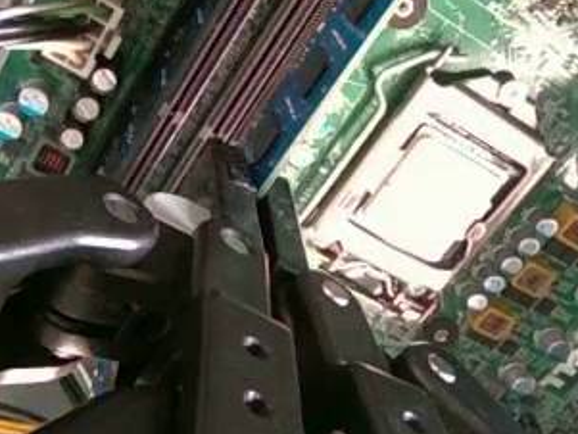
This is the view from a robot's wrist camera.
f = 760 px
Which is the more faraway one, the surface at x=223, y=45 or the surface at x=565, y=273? the surface at x=565, y=273
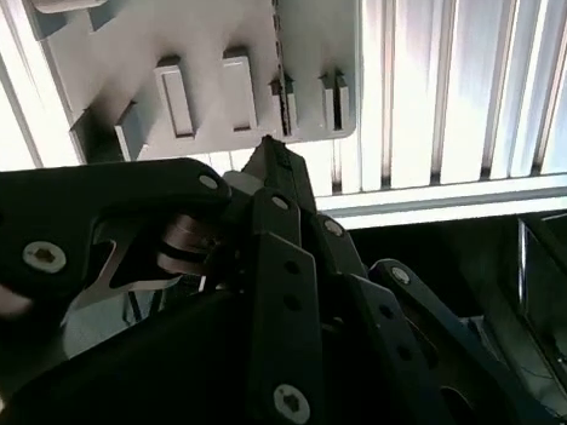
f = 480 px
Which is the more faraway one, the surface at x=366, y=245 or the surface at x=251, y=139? the surface at x=366, y=245
